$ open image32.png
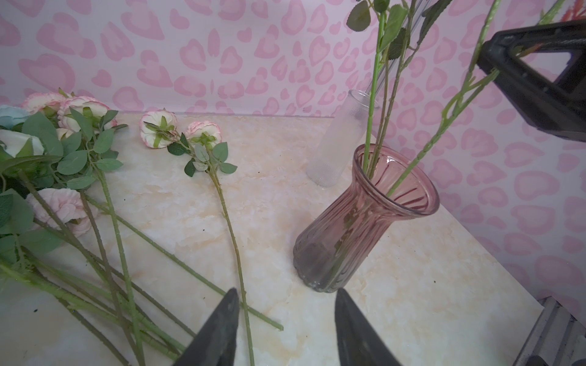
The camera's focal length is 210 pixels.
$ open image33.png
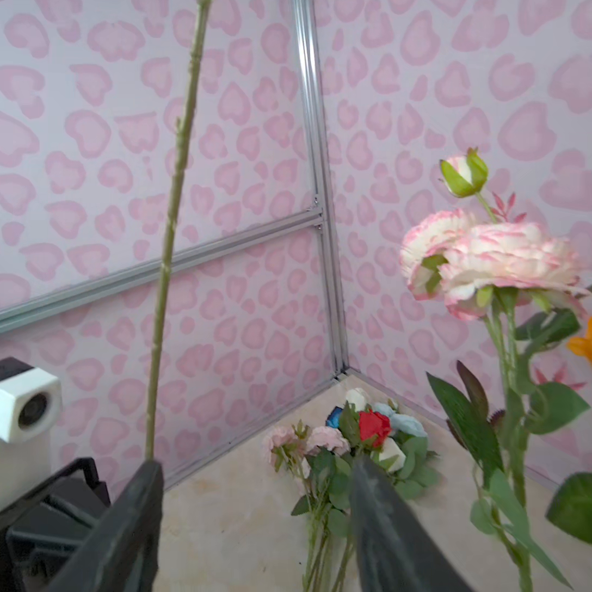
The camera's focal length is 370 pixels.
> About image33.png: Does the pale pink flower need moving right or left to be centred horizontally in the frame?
left
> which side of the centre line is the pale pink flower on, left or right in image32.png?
left
